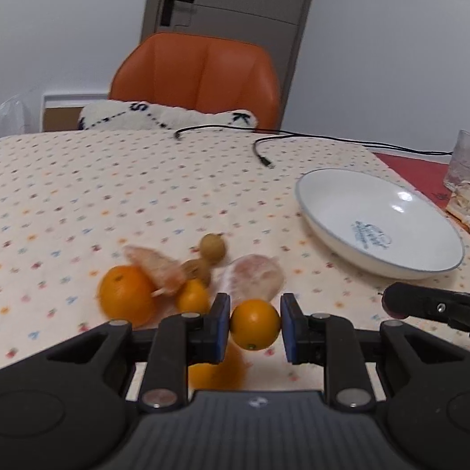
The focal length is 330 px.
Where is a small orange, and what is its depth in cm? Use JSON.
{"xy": [254, 319], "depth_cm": 12.8}
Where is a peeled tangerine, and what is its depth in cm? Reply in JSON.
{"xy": [227, 376], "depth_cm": 16.4}
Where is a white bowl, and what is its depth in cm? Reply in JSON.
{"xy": [377, 225], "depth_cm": 38.8}
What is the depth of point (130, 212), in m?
0.316
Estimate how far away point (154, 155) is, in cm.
44.2
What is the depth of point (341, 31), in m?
1.363
